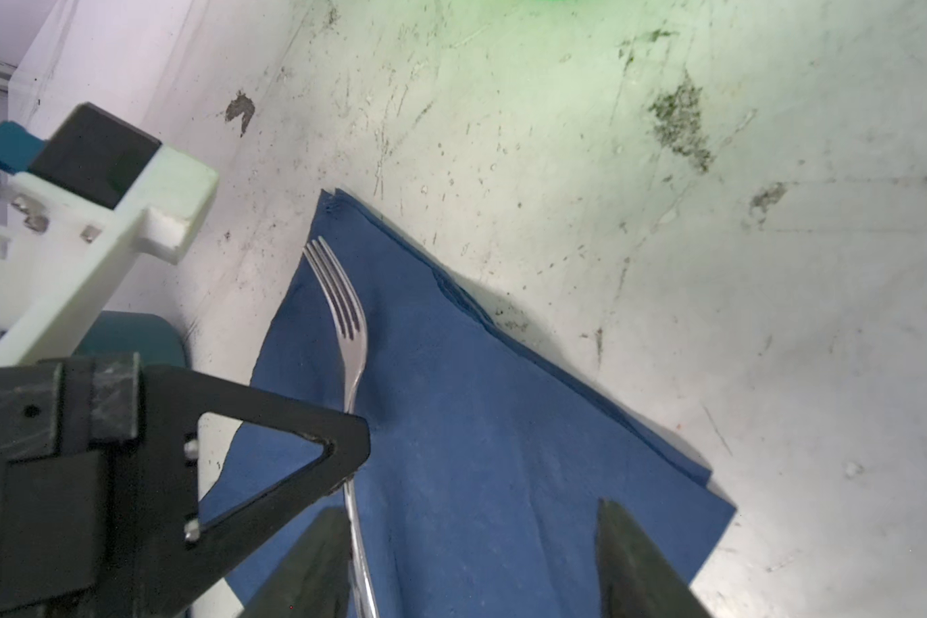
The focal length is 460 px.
I need to move sideways to line up with the fork, and the move is 6.0 centimeters left.
Measured along the approach axis, the fingertips are short of the fork by 13.0 centimeters.
